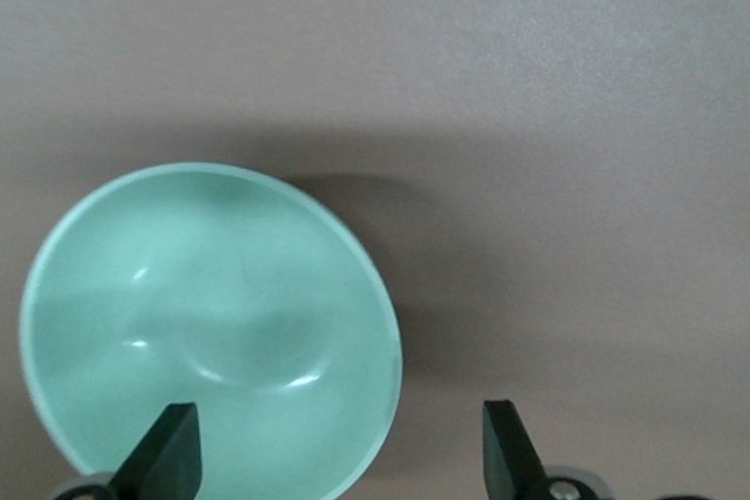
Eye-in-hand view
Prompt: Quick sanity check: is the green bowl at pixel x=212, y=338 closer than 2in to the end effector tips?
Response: No.

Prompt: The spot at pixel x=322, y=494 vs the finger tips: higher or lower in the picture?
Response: Lower.

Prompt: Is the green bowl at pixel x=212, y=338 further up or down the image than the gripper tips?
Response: Up.

